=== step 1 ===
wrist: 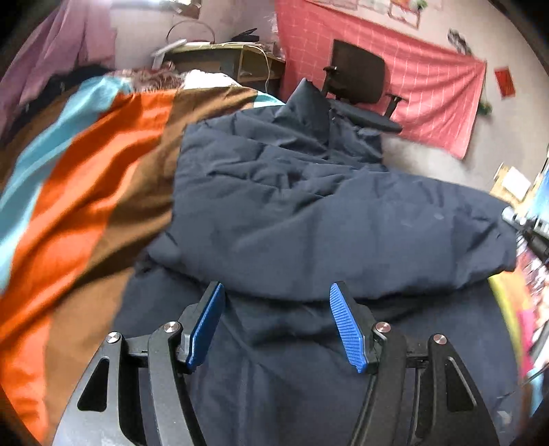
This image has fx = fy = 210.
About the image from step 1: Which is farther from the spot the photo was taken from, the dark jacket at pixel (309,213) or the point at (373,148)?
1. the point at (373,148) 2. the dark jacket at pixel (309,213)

1. the point at (373,148)

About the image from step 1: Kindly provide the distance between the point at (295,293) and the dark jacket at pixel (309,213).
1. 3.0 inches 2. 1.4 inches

1. 3.0 inches

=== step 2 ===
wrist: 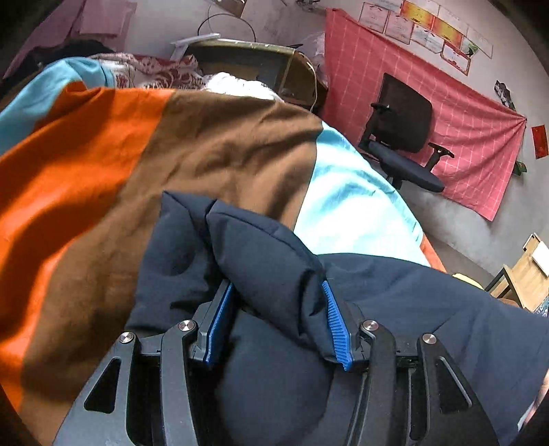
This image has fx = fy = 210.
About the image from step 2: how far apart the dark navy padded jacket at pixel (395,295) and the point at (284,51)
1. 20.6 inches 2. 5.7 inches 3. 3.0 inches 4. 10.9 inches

1. 20.6 inches

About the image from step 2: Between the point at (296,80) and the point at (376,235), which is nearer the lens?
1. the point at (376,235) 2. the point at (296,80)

1. the point at (376,235)

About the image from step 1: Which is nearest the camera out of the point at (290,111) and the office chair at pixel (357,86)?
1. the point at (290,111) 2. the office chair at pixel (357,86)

1. the point at (290,111)

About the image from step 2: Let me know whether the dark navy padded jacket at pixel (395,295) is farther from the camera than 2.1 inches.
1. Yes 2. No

1. Yes

